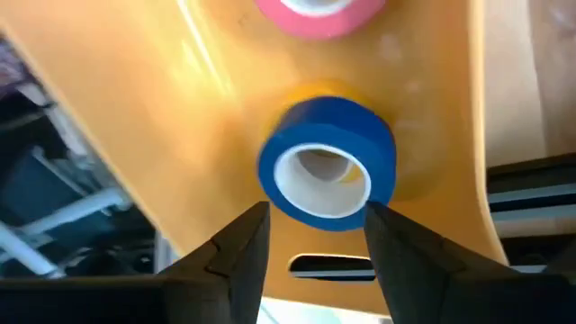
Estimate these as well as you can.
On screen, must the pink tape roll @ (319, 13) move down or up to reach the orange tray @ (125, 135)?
down

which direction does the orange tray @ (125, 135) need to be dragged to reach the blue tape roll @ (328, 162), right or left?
right

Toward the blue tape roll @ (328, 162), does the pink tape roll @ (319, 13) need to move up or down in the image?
down

